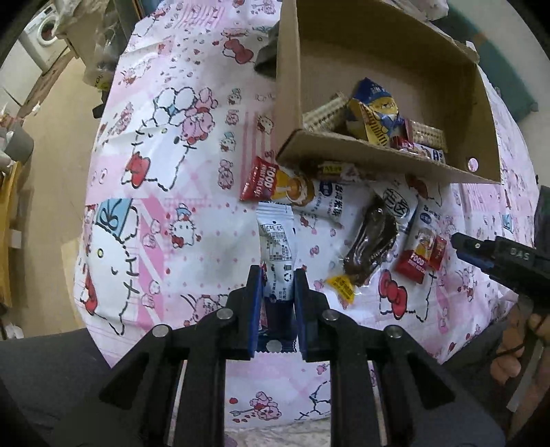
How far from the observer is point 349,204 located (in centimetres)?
20.7

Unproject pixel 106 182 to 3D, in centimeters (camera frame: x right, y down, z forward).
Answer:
(-19.1, -4.3, 17.8)

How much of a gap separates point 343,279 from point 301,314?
121mm

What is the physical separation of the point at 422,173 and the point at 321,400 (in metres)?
0.271

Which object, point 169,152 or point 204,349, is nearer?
point 204,349

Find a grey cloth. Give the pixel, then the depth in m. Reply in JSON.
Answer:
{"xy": [266, 58], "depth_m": 0.206}

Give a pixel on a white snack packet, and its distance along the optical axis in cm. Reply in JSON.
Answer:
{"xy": [276, 237], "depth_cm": 12.5}

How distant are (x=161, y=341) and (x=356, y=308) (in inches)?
7.02

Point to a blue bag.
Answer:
(374,110)

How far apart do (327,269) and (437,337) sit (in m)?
0.192

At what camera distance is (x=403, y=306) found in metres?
0.192

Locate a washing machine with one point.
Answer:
(45, 31)

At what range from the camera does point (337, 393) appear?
0.132ft

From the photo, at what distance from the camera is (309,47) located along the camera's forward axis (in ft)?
0.659

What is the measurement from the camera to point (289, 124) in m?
0.128

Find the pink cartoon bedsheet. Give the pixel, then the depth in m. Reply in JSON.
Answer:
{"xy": [165, 213], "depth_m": 0.175}

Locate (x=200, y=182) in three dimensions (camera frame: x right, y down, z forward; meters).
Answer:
(-0.070, -0.035, 0.184)

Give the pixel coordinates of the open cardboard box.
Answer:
[378, 154]

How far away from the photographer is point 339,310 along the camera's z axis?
182 millimetres

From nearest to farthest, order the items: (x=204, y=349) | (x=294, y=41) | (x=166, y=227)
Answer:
(x=204, y=349) < (x=294, y=41) < (x=166, y=227)

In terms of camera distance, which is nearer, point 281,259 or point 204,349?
point 204,349

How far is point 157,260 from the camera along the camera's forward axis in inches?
6.63

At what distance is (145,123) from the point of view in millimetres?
191
